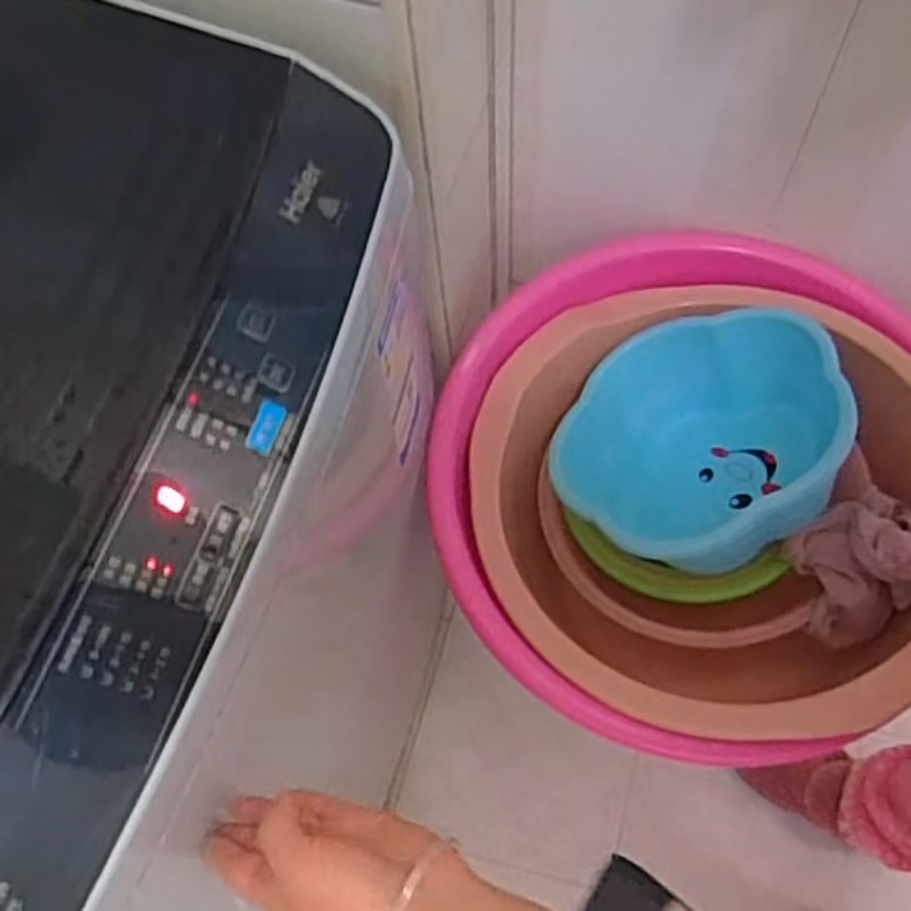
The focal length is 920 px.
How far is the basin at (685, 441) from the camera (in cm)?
84.3
